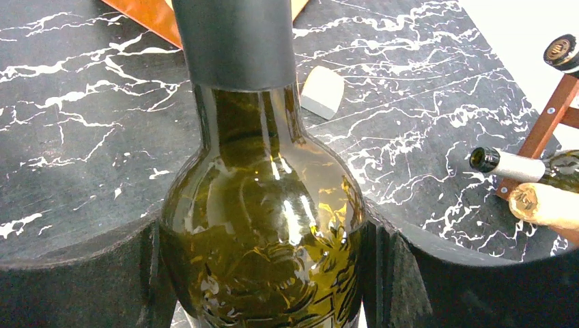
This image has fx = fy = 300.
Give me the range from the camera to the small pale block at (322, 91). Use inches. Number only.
12.6

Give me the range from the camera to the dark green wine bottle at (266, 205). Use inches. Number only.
3.1

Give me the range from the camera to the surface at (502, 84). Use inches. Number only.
18.7

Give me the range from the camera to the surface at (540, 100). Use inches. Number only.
19.4

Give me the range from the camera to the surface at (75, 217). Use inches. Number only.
8.9

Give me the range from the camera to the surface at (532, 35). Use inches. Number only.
18.9

